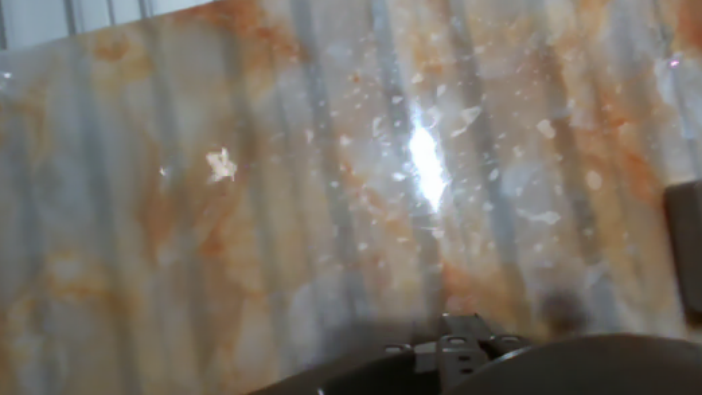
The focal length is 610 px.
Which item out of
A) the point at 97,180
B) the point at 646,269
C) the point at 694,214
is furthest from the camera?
the point at 97,180

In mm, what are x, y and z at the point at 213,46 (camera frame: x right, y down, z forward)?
(-83, -91, 365)

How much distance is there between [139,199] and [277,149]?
3.40 inches

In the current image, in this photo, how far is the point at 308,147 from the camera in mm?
357

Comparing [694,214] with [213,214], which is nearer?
[694,214]

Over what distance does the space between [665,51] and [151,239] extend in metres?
0.32

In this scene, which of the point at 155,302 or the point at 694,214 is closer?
the point at 694,214

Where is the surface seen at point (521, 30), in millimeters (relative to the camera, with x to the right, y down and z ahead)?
(100, -98, 355)

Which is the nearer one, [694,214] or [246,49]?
[694,214]

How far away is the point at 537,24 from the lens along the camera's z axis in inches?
13.96

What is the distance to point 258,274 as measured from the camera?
35.3 centimetres

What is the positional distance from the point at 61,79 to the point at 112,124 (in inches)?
1.65

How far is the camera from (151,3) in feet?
1.22

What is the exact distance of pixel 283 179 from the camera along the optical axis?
35.7 centimetres

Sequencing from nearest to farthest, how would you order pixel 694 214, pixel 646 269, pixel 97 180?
1. pixel 694 214
2. pixel 646 269
3. pixel 97 180

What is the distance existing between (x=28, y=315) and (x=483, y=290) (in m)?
0.26

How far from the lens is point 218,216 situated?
1.170ft

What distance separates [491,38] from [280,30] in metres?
0.12

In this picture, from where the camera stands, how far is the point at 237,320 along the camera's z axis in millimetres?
351

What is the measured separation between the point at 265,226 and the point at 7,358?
16.7 centimetres

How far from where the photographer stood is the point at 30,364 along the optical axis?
1.166 ft

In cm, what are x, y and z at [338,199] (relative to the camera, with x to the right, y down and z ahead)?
(-0.7, 0.1, 35.4)

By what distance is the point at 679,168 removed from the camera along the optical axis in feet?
1.13
